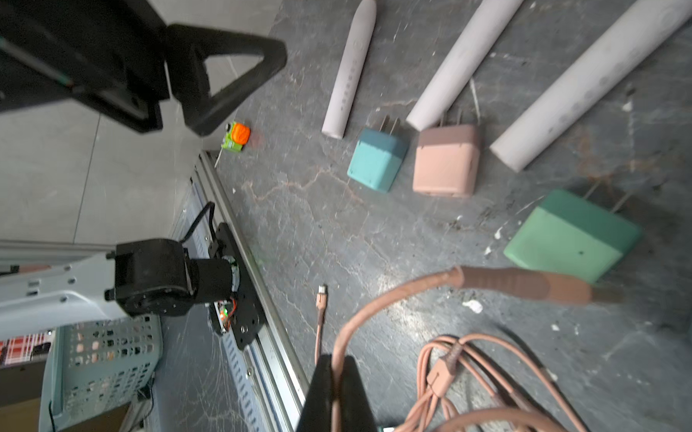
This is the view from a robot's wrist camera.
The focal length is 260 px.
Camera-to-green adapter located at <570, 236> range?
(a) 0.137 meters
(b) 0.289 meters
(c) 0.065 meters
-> a
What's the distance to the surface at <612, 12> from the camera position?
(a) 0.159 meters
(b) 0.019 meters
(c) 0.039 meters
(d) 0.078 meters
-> a
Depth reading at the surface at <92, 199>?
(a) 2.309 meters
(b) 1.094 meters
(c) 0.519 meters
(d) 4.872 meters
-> c
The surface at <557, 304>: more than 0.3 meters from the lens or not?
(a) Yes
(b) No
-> b
